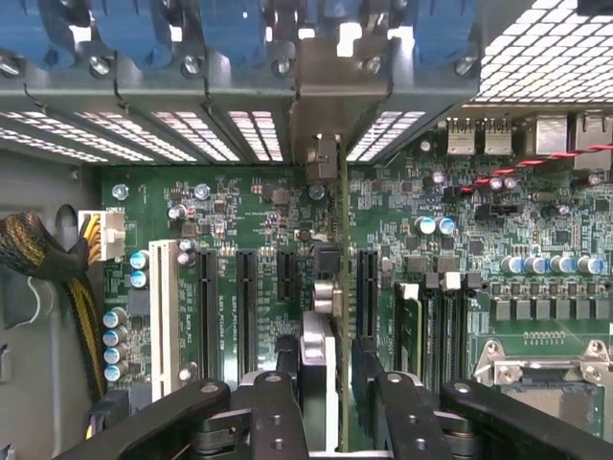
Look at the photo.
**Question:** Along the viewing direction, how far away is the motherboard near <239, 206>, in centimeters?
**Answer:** It's roughly 19.4 centimeters from the lens.

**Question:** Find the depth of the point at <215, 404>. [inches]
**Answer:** Around 3.7 inches.

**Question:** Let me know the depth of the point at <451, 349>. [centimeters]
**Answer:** 19.6 centimeters.

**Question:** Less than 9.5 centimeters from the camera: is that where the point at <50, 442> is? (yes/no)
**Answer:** no

